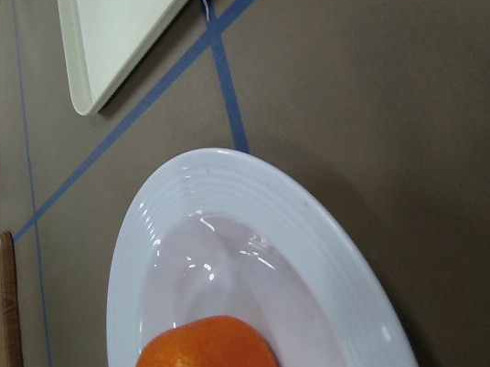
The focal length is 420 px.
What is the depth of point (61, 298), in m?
0.461
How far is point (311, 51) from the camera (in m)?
0.194
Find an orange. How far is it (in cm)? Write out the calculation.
Position in the image: (209, 356)
Edge pixels: (140, 355), (273, 355)
Span in the image = 273 - 140 = 133 px
True span ≈ 6.0 cm
Distance = focal length * true span / span in the image = 420 * 6.0 / 133 = 18.9 cm
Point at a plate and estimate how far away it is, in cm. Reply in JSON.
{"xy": [222, 235], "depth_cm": 20.5}
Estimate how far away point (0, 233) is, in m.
0.688
